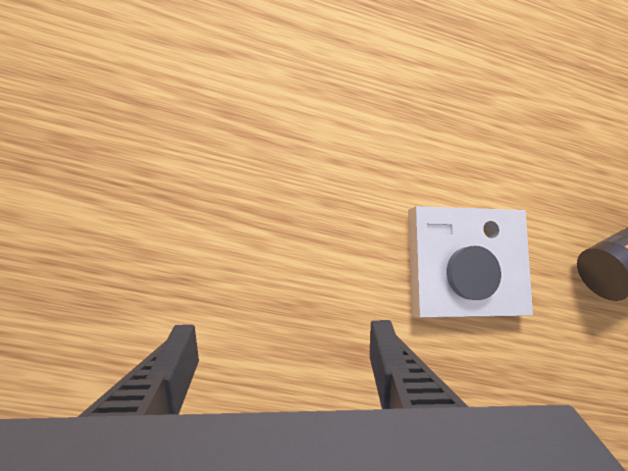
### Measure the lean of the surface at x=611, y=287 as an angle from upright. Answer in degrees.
about 0 deg

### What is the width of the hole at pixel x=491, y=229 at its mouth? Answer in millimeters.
about 15 mm

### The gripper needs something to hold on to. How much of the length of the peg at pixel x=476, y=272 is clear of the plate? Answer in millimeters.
about 9 mm

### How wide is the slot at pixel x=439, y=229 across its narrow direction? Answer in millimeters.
about 9 mm

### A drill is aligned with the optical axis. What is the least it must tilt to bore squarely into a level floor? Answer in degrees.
about 13 deg

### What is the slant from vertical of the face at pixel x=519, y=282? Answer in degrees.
about 90 deg

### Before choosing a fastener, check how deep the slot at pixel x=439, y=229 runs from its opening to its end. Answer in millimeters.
about 3 mm

